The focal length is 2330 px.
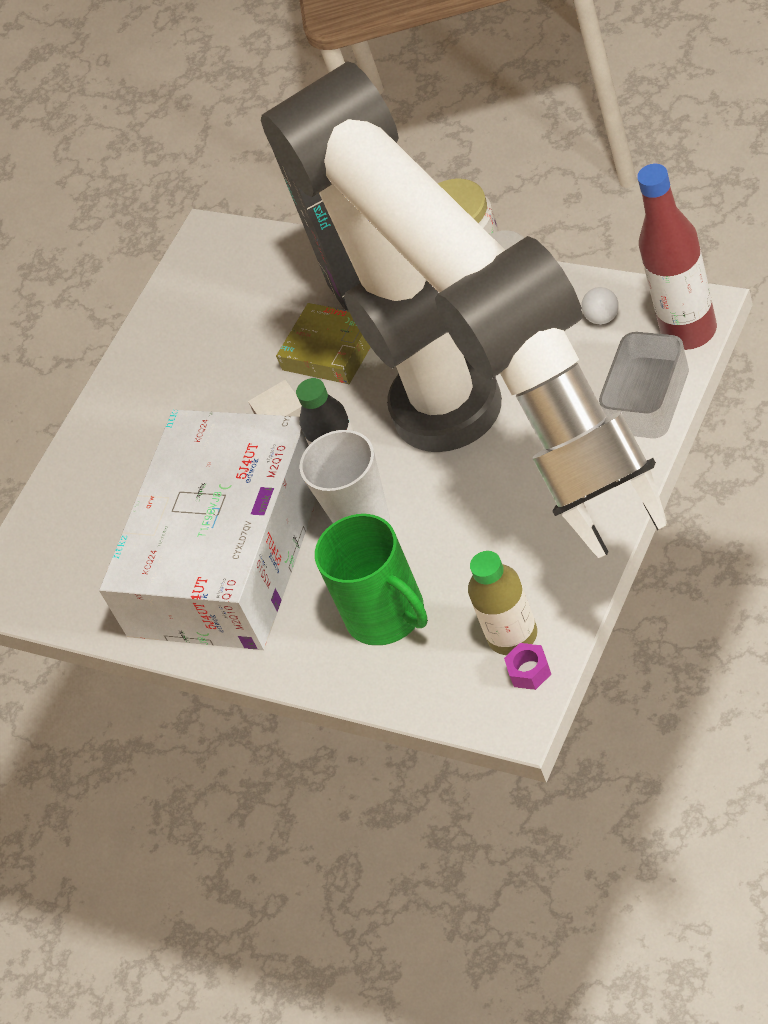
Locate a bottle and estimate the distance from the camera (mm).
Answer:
[674, 263], 2347 mm

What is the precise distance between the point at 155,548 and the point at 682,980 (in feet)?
3.15

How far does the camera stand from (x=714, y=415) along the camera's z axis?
3.40 metres

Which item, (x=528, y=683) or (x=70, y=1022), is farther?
(x=70, y=1022)

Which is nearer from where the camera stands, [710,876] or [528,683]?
[528,683]

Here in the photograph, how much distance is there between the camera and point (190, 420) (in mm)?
2453

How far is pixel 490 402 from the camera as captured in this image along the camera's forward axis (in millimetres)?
2434

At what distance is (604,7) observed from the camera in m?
4.00

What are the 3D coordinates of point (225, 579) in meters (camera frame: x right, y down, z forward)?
(-0.157, 0.067, 2.310)

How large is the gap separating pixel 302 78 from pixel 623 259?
786mm

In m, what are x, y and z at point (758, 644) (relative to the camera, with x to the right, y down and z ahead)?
(0.506, 0.179, 3.142)

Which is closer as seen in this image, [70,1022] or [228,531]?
[228,531]

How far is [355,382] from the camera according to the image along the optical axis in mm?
2544

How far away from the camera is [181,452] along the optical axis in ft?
7.97

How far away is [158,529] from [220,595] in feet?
0.39

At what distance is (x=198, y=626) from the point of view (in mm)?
2349

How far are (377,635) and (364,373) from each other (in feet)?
1.20

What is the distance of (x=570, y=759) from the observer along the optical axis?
3.11 m
